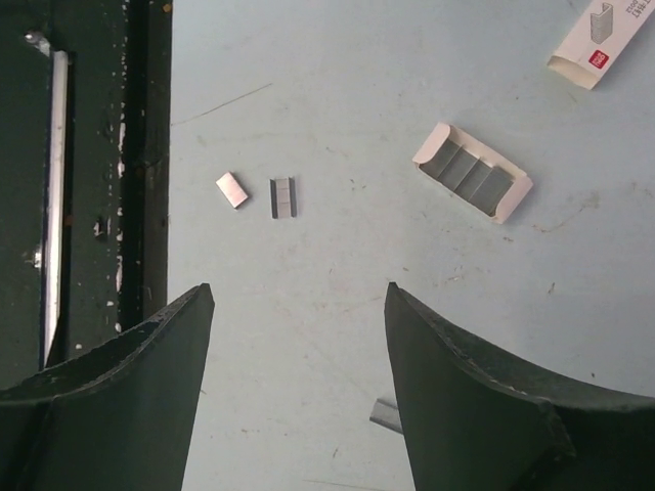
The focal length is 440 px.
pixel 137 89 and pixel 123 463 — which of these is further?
pixel 137 89

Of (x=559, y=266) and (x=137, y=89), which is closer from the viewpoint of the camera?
(x=559, y=266)

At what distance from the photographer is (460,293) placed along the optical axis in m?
0.272

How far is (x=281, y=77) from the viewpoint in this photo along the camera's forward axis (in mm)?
294

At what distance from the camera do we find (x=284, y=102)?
29.3 centimetres

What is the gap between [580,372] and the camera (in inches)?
10.31

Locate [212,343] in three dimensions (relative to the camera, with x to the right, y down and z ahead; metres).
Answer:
(-0.077, 0.065, 0.289)

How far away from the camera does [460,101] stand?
279 mm

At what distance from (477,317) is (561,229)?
0.071 m

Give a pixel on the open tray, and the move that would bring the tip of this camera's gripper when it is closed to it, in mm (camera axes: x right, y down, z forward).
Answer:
(473, 173), offset (99, -61, 124)

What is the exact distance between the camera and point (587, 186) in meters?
0.267

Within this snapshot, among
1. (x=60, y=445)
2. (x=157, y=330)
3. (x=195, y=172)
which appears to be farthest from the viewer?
(x=195, y=172)

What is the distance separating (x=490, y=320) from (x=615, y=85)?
0.516 ft

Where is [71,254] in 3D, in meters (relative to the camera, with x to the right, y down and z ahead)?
(-0.183, 0.006, 0.303)

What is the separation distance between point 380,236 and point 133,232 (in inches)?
6.94

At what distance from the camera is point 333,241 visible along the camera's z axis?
0.284m

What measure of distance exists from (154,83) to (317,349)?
0.227 meters

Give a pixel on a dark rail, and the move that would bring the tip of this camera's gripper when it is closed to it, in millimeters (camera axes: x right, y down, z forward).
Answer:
(140, 152), offset (-128, -85, 169)

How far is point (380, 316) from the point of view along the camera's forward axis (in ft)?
0.910
